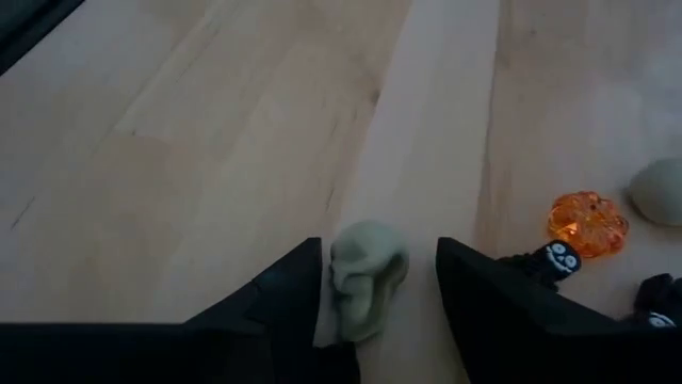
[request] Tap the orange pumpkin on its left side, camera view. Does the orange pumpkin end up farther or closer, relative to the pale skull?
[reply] farther
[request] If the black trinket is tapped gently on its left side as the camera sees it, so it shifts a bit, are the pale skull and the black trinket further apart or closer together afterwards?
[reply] further apart
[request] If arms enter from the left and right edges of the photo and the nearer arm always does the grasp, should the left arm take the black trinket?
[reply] no
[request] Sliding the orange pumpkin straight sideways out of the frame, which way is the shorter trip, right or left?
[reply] right
